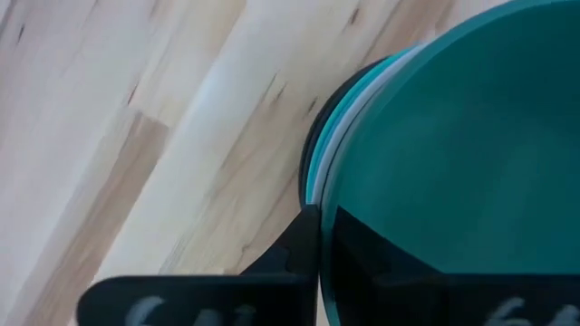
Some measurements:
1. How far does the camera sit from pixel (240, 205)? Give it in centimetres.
24.4 cm
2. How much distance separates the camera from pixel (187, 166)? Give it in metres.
0.233 m
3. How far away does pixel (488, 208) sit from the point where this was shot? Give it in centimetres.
15.7 cm
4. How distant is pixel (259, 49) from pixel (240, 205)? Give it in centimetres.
12.4 cm
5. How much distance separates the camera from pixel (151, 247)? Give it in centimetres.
24.4 cm
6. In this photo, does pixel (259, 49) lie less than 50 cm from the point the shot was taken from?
Yes
